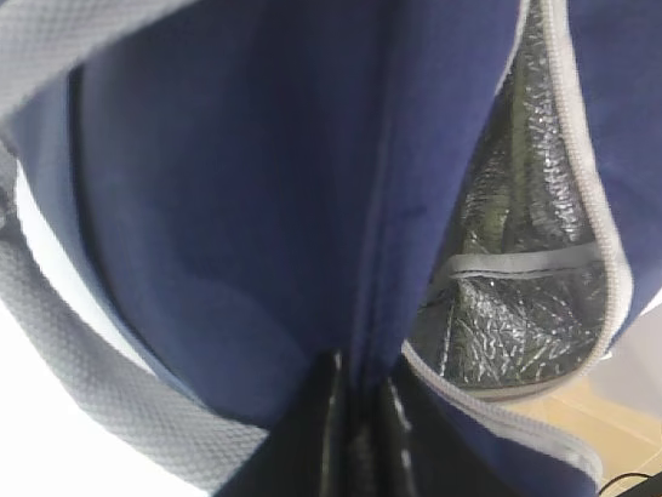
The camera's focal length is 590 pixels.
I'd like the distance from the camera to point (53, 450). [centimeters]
26.0 cm

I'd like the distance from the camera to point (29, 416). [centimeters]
25.6 cm

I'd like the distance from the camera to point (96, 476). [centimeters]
26.9 cm

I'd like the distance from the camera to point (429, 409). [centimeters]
9.3 cm

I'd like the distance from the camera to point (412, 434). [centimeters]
8.7 cm

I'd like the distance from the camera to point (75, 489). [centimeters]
26.4 cm

